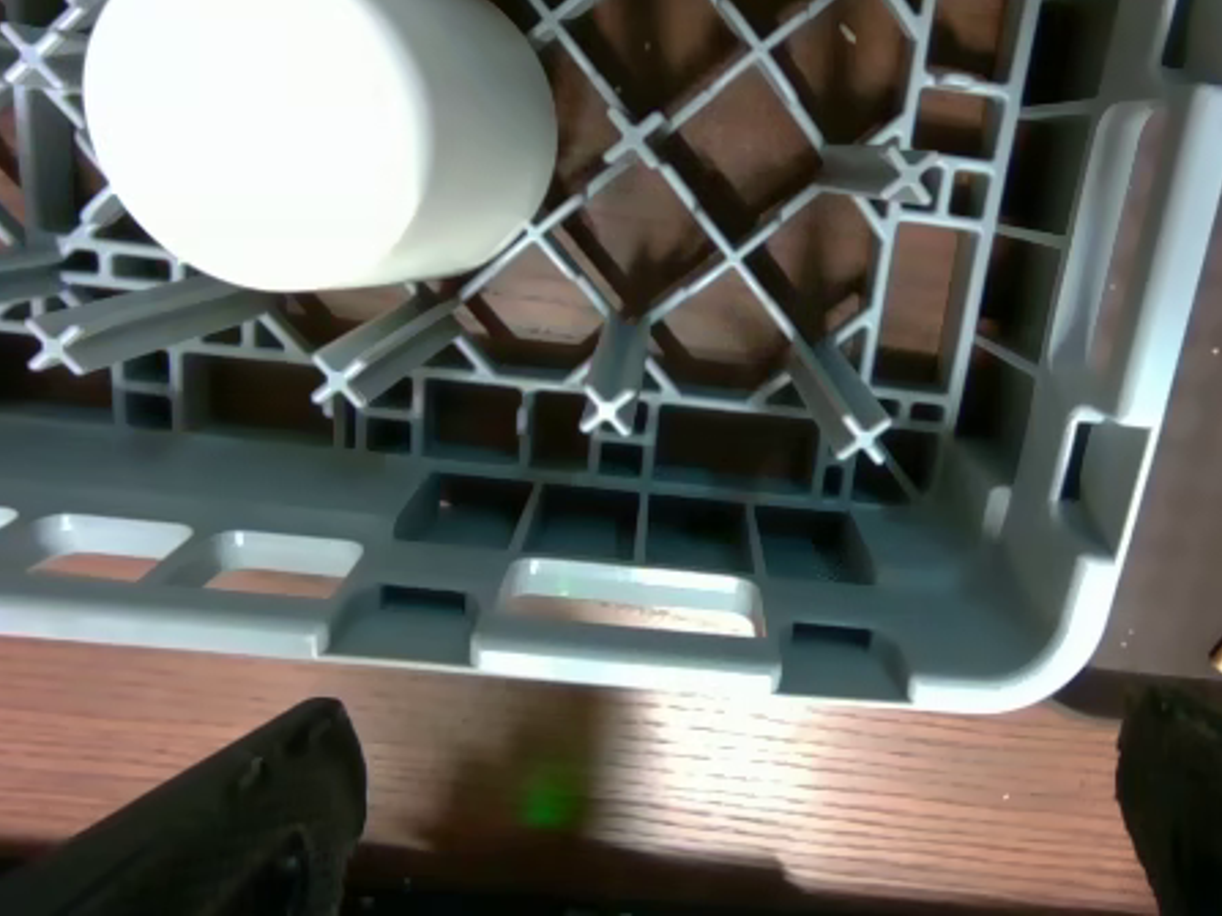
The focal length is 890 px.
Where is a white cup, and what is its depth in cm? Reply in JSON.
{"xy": [315, 110], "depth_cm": 14.4}
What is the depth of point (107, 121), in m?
0.145
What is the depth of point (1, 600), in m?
0.176
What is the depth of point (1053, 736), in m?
0.321
